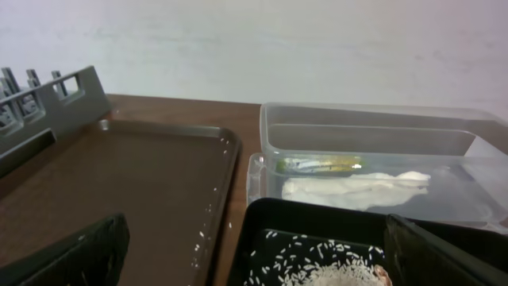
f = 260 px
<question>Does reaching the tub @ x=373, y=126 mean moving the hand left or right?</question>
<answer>right</answer>
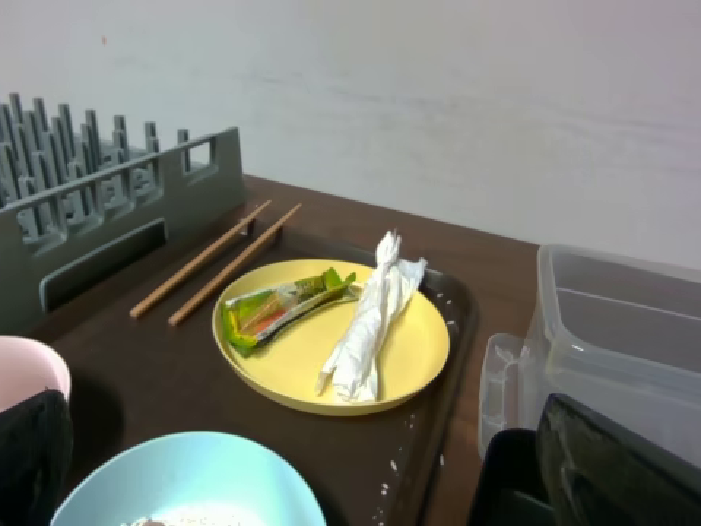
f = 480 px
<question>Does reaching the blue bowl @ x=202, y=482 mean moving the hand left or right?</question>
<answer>left</answer>
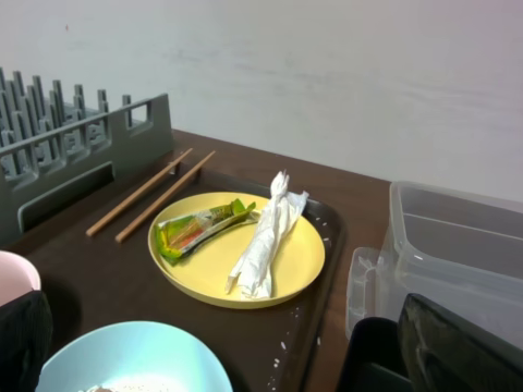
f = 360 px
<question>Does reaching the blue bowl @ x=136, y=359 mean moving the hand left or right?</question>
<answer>left</answer>
